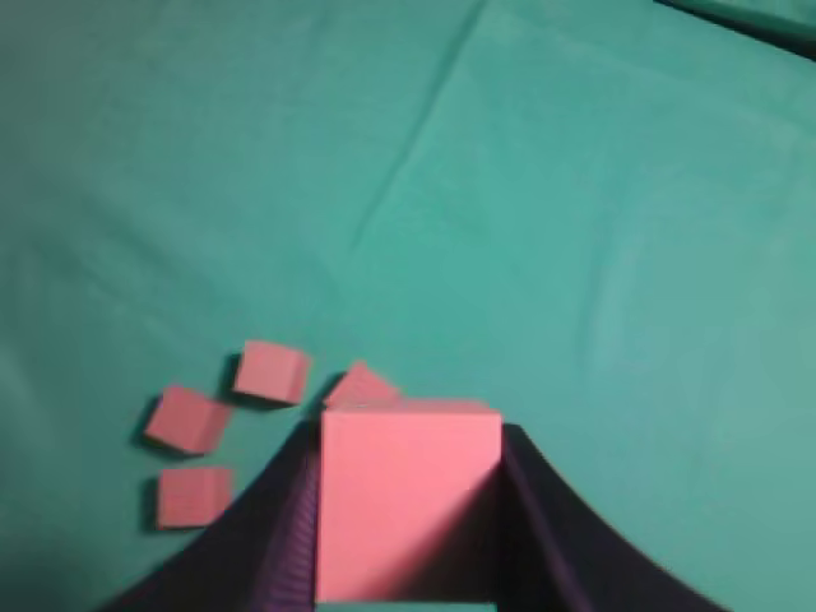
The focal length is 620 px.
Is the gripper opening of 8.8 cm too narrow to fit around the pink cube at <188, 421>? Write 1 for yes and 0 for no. 0
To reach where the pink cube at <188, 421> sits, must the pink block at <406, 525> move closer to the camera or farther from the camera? Farther
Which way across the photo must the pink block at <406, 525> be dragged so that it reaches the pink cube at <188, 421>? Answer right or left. Left
